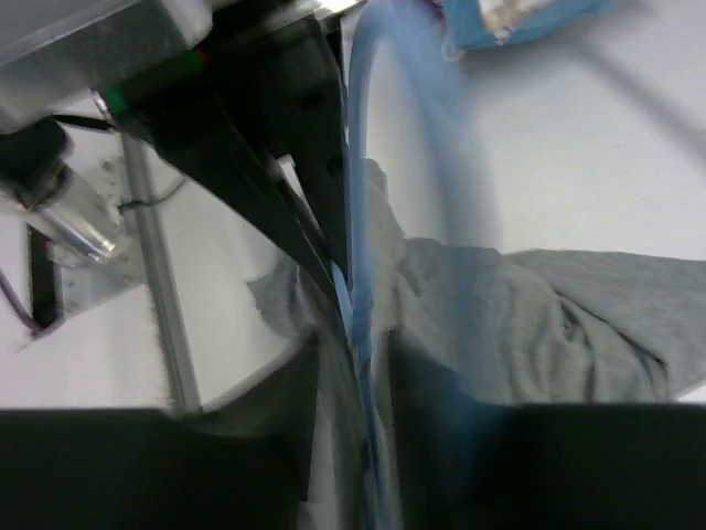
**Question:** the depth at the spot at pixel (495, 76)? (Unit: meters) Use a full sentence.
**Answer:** The spot at pixel (495, 76) sits 0.495 meters from the camera.

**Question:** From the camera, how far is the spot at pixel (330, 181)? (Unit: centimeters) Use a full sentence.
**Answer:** Seen from the camera, the spot at pixel (330, 181) lies at a depth of 15.2 centimeters.

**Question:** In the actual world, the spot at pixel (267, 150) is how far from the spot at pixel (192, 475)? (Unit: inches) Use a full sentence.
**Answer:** Going straight from the spot at pixel (267, 150) to the spot at pixel (192, 475) covers 4.6 inches.

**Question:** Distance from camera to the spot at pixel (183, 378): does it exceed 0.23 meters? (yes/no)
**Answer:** Yes

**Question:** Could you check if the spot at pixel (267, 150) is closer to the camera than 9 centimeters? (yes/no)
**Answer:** No

